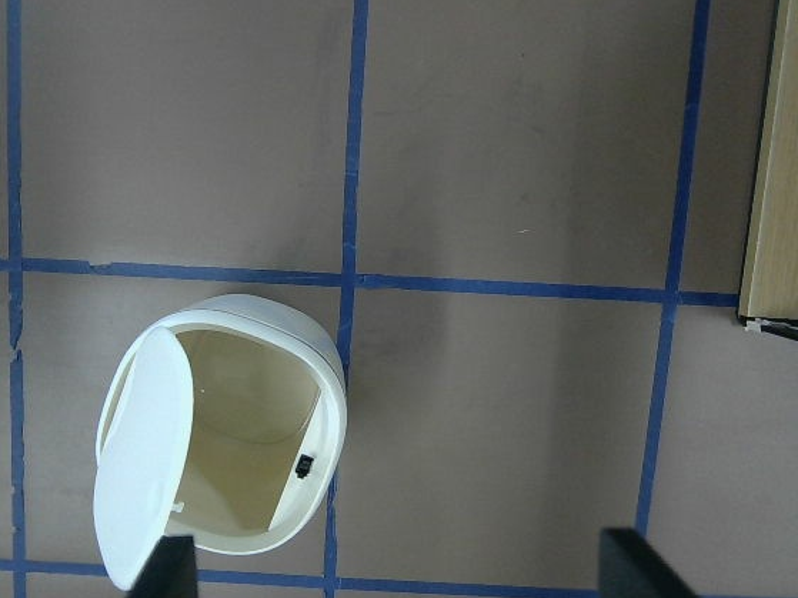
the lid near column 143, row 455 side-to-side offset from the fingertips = left 107 mm
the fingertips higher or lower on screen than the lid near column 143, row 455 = lower
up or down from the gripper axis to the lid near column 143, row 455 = down
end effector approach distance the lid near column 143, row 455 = 150 mm
